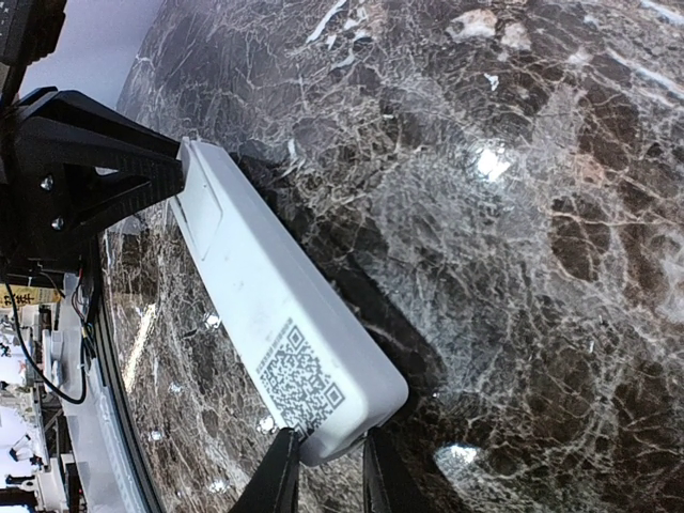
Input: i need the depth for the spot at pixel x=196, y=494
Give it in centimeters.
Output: 17.5
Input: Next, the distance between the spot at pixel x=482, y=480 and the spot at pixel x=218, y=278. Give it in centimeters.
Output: 10.7
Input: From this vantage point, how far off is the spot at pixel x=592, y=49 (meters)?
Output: 0.066
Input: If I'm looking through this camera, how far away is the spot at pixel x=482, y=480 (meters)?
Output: 0.077
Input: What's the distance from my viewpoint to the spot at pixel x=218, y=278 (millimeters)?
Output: 128
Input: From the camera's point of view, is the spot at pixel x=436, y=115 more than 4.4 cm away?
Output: Yes
